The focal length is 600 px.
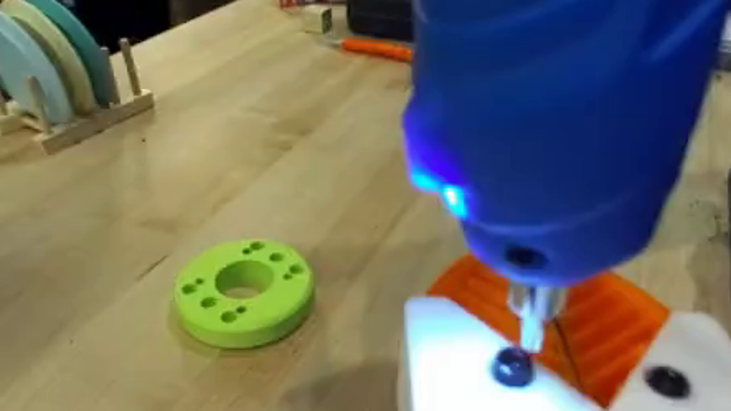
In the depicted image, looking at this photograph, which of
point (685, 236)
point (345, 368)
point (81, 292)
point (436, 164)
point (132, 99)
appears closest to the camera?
point (436, 164)

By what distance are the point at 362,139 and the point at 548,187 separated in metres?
0.496

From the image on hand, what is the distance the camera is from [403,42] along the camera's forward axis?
0.815 m

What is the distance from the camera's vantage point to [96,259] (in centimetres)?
43.9

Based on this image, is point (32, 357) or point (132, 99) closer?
point (32, 357)

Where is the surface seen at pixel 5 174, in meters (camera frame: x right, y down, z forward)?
(-0.314, -0.027, 0.533)

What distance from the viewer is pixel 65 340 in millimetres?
374

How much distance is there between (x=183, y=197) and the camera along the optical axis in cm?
50.7

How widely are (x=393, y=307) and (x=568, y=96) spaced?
0.322 meters

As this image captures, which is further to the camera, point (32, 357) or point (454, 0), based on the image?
point (32, 357)

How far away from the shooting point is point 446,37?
97mm

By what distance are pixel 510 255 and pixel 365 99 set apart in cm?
57.5

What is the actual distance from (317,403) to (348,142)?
0.305m

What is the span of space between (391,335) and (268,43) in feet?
1.789

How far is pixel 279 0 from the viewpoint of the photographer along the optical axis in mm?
945

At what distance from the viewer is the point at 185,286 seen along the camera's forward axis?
0.387 meters

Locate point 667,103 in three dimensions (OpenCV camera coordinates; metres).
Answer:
(0.047, -0.016, 0.093)

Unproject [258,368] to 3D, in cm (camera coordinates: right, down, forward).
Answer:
(-6.4, 9.7, 35.7)

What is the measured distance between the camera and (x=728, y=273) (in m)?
0.434

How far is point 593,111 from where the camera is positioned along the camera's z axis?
91 mm

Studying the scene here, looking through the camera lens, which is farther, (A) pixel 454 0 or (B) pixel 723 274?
(B) pixel 723 274

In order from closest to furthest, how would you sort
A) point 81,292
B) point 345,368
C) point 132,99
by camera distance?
1. point 345,368
2. point 81,292
3. point 132,99
